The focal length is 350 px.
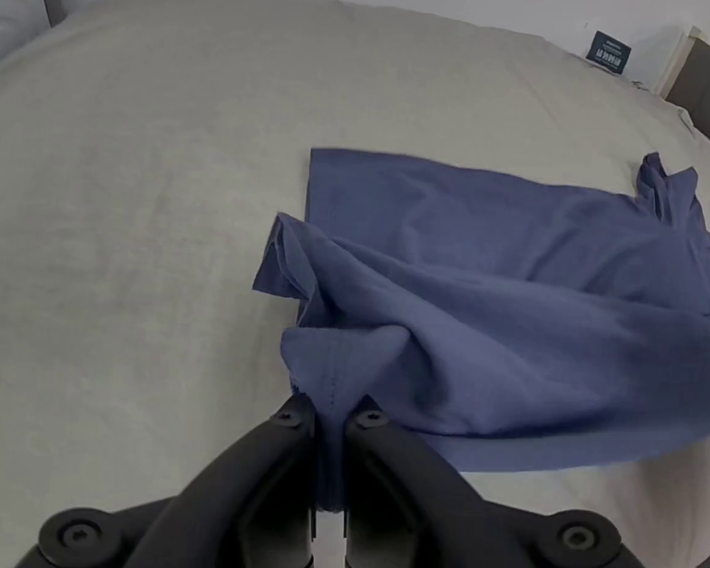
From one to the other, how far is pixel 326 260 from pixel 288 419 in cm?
9.0

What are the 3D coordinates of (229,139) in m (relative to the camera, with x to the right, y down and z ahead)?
(-0.122, -0.141, 0.302)

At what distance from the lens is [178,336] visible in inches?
7.93

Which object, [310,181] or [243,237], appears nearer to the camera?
[243,237]

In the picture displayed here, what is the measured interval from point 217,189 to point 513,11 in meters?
1.049

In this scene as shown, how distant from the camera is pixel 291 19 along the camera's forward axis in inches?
20.69

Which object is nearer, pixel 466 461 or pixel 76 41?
pixel 466 461

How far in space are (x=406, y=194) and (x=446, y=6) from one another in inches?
35.11

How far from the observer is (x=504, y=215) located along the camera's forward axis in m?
0.282

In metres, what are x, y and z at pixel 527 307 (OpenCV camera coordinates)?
(0.122, 0.019, 0.226)

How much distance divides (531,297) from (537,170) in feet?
0.680

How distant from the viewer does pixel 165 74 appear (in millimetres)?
361

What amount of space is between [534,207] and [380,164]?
153mm

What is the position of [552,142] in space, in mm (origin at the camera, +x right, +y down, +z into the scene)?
(276, -185, 399)

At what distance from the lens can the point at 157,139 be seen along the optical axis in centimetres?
29.0

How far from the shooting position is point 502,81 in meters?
0.488

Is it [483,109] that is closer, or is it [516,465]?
[516,465]

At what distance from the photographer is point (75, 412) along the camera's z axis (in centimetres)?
16.1

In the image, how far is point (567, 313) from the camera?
0.229m

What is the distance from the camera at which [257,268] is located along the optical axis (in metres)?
0.235

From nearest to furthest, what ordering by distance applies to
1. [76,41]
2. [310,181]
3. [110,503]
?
[110,503] → [310,181] → [76,41]

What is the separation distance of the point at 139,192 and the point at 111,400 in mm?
179

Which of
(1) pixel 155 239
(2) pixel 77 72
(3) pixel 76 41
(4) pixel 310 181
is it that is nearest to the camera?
(1) pixel 155 239
